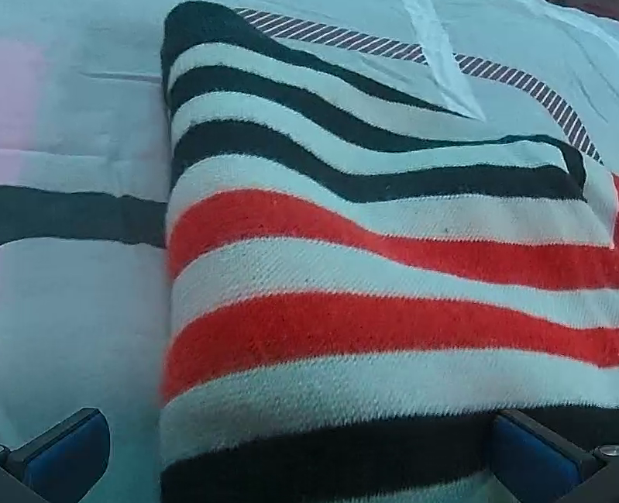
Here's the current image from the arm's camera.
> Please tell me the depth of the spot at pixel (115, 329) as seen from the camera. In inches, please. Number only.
6.8
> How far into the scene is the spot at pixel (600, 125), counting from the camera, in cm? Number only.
36.0
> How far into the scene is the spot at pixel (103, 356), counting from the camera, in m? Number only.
0.166
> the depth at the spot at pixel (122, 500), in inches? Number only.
5.6
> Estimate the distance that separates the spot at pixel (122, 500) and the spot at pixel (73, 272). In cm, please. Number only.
7.6
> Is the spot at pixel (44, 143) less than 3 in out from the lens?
No.
